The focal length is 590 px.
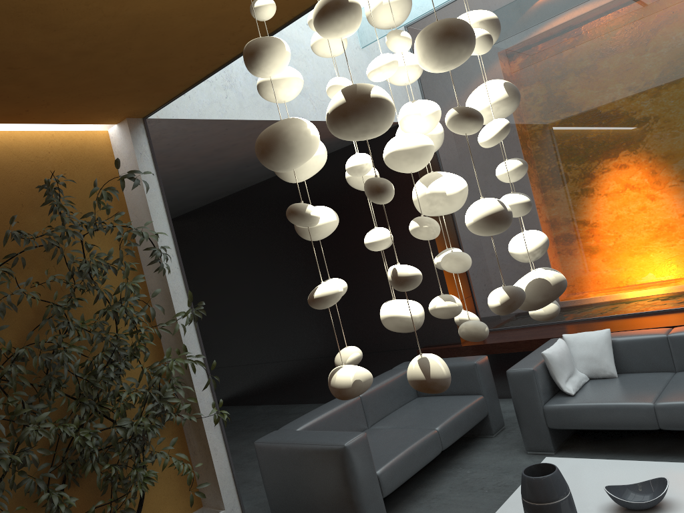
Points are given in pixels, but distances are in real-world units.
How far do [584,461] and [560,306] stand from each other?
239 centimetres

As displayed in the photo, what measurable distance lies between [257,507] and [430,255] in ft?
9.83

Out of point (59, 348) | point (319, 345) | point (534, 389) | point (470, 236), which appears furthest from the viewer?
point (319, 345)

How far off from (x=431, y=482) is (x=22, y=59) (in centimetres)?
376

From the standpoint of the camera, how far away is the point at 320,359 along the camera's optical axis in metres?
7.59

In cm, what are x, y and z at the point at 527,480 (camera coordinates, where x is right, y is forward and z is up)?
(96, 306, -116)

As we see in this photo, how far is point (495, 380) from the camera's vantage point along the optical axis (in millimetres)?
6019

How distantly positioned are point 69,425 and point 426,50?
9.33 ft

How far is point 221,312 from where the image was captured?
8.75m

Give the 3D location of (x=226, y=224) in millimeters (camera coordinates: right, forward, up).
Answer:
(-1622, 8339, 456)

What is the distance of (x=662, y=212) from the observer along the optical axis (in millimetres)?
5216

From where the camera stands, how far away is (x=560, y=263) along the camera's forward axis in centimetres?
588

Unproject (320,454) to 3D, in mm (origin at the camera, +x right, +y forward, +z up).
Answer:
(-140, 3813, -1275)

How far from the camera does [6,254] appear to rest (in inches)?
132

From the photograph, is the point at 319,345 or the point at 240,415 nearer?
the point at 319,345

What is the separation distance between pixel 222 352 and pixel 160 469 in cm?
514

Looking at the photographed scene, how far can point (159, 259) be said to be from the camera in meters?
3.68

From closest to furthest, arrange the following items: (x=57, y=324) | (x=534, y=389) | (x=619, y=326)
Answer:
(x=57, y=324), (x=534, y=389), (x=619, y=326)

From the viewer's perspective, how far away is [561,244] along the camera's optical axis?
5.84 metres

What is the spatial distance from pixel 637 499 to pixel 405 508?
1545 mm

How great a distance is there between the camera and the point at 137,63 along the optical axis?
9.82 ft

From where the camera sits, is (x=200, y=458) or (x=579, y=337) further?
(x=579, y=337)

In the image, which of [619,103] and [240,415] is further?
[240,415]
